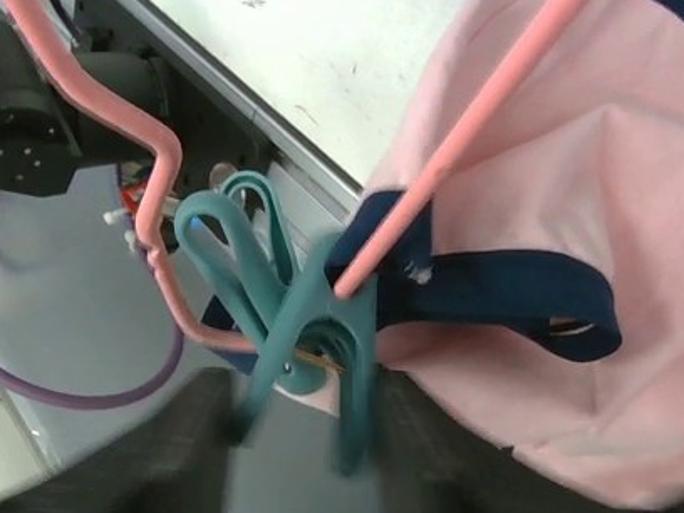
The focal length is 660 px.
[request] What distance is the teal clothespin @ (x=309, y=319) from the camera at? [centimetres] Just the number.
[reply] 12.9
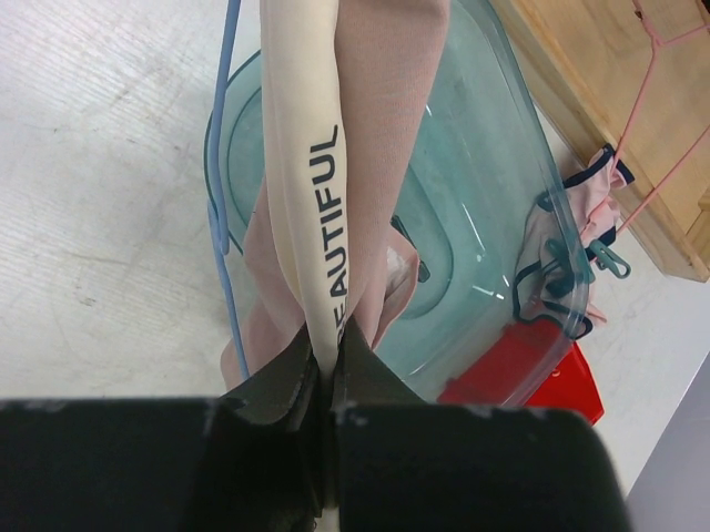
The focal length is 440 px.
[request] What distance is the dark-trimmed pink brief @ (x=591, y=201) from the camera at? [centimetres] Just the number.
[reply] 41.8
